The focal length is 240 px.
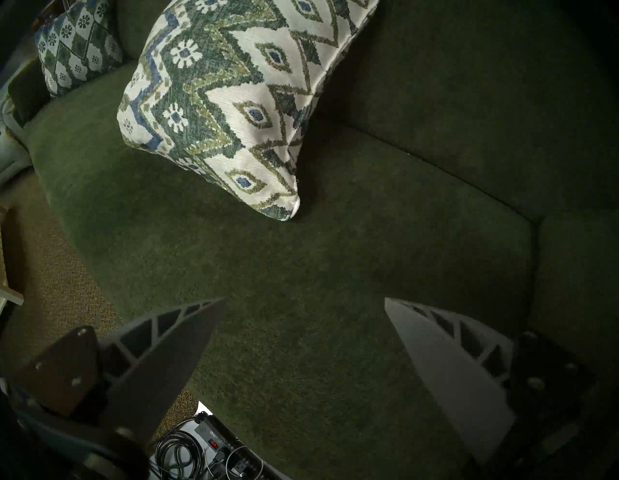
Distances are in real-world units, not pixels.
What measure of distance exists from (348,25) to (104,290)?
570mm

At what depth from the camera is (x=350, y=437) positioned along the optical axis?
0.25 metres

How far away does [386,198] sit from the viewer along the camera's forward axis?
399 millimetres

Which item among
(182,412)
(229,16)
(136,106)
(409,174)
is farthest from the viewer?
(182,412)

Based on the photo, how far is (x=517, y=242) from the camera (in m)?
0.36

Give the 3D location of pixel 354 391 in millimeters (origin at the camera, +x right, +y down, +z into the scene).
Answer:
(60, 188, 270)

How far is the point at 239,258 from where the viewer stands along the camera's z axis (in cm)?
35.1

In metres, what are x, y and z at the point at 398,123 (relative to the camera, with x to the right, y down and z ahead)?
(0.175, -0.215, 0.421)

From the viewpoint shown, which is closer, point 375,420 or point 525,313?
point 375,420

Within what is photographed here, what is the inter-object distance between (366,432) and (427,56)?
0.54 metres

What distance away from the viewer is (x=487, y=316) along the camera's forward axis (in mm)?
300

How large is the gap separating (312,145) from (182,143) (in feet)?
0.79

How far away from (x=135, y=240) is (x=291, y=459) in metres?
0.40

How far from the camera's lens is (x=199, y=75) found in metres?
0.26

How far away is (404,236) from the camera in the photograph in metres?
0.36

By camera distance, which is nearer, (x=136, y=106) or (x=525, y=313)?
(x=525, y=313)

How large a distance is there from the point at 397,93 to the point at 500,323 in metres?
0.41

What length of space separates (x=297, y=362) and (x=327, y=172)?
0.31m

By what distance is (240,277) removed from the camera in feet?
1.11

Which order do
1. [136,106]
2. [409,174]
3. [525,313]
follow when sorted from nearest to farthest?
[525,313], [136,106], [409,174]

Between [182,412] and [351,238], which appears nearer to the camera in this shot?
[351,238]

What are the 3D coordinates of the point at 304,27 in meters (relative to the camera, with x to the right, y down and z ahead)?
(-0.001, -0.267, 0.261)

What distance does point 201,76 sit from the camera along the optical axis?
257mm
